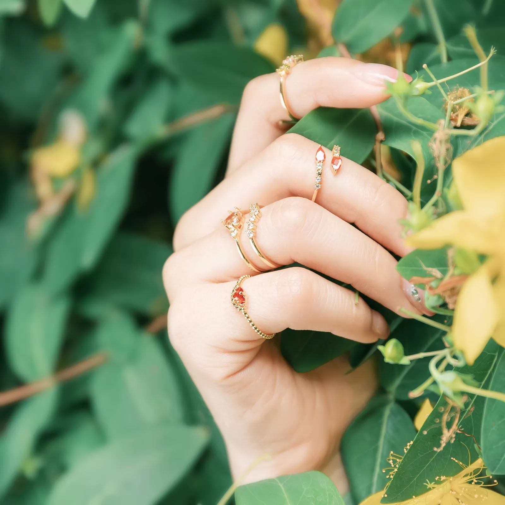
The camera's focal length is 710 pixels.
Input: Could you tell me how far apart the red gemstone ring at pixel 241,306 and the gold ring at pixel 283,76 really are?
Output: Close to 2.8 inches.
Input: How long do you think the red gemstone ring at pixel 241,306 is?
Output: It's about 0.7 inches long.
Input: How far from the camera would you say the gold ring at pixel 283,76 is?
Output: Depth: 8.4 inches.
